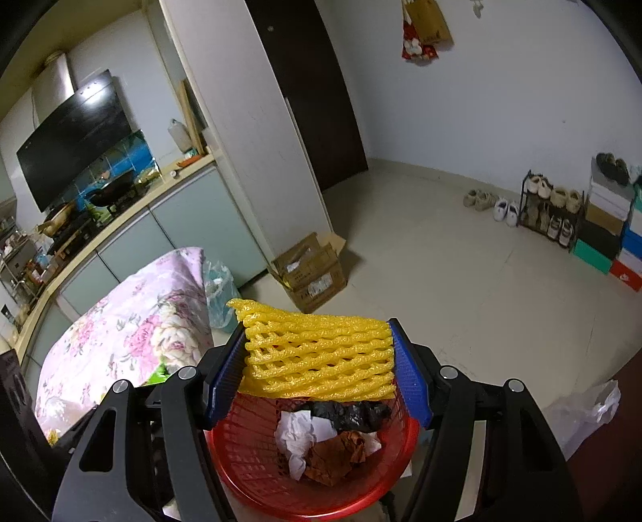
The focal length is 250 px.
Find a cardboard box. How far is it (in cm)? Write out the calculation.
Pixel: (308, 270)
Edge pixels: (286, 291), (343, 248)
Size in the image = √((343 - 286)² + (291 - 248)²) = 71 px
Actual size ≈ 30.7 cm
Depth = focal length × actual size / size in the image = 250 × 30.7 / 71 = 108.1 cm
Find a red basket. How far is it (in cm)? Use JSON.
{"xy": [241, 443], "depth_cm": 21.1}
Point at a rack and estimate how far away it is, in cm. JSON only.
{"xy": [525, 196], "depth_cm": 100.5}
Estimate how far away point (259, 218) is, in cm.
98.7
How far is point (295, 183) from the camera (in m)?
1.001
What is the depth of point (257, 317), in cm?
10.4
